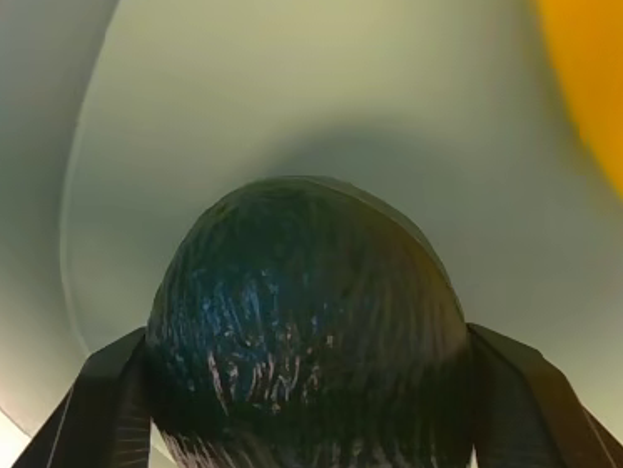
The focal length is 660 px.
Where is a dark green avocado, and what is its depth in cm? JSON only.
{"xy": [308, 346], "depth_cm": 9.9}
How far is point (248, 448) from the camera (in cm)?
10.3
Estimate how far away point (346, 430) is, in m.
0.101
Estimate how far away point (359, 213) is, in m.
0.107
